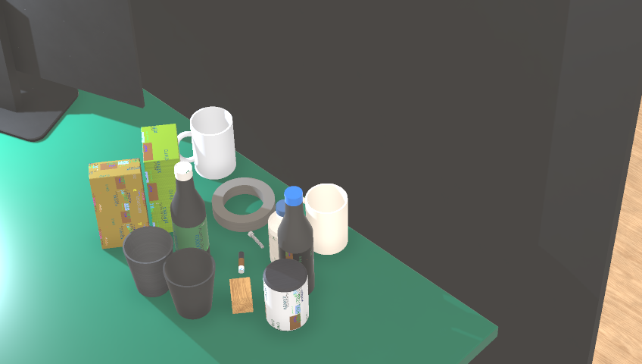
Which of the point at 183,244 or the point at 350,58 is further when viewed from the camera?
the point at 350,58

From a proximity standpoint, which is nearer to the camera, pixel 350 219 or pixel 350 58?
pixel 350 58

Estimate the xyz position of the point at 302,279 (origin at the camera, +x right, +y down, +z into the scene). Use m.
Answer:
(-0.031, 0.161, 2.412)

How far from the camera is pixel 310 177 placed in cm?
327.9

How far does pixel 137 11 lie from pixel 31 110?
636 millimetres

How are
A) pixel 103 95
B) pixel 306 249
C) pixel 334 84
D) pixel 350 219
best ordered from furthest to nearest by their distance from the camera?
pixel 350 219 > pixel 334 84 > pixel 103 95 > pixel 306 249

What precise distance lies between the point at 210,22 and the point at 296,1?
1.107ft

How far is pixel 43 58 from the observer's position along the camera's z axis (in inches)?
108.49

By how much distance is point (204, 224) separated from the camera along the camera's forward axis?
2512mm

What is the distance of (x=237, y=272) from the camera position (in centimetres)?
257.1

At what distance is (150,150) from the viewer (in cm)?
253.0

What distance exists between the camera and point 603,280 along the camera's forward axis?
2733 mm

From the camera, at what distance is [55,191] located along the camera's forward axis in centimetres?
272.0

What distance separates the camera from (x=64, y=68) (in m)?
2.75

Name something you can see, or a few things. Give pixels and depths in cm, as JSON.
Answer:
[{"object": "mug", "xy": [211, 142], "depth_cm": 266.8}]

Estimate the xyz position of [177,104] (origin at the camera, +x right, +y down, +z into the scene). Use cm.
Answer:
(-34.8, -18.8, 353.6)

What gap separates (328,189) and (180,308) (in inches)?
13.33

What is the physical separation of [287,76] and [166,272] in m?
0.79
